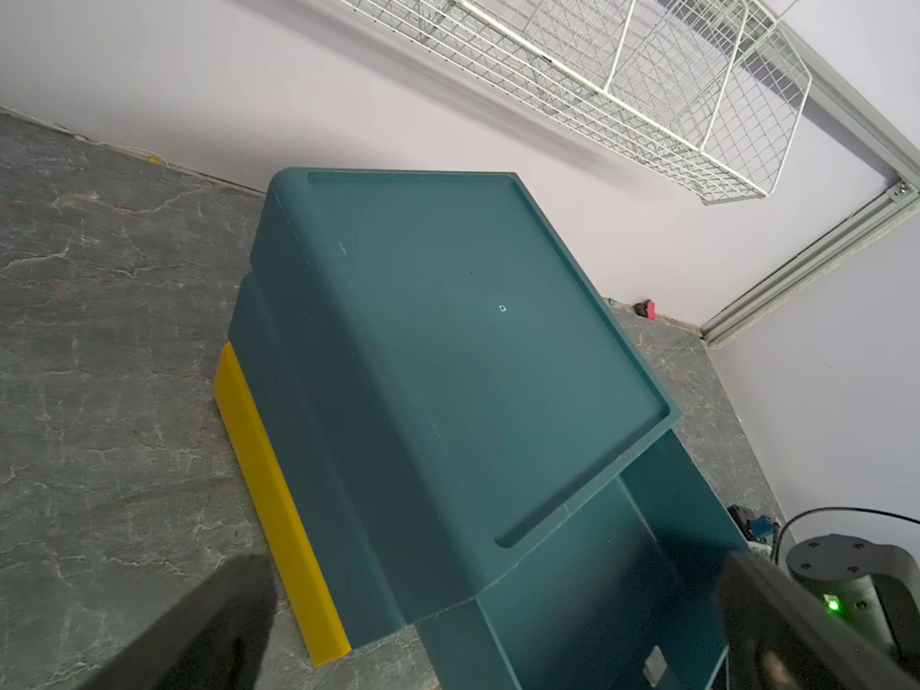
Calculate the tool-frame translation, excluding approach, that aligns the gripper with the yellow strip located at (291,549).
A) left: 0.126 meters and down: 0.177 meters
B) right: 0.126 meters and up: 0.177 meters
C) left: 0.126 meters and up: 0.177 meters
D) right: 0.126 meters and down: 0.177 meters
A) left: 0.126 meters and down: 0.177 meters
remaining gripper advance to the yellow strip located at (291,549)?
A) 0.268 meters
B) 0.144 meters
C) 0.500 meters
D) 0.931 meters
B) 0.144 meters
